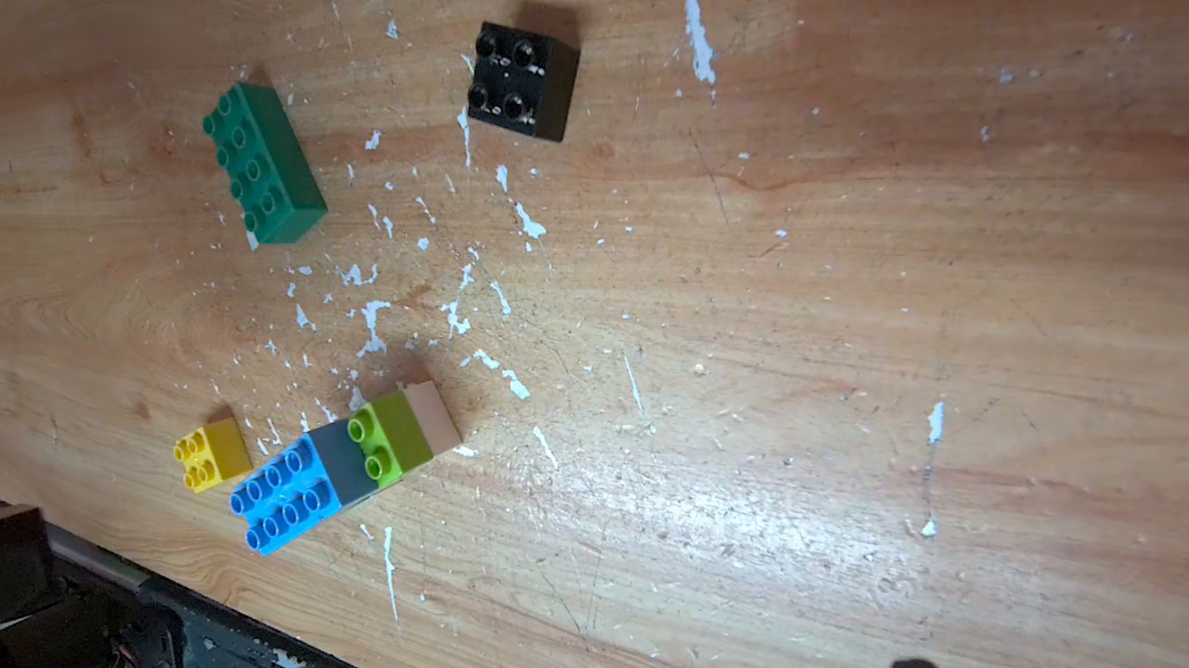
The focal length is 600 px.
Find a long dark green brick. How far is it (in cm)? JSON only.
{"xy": [263, 162], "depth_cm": 27.9}
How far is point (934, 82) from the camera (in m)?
0.17
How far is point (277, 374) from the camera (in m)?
0.33
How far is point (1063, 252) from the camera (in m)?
0.17
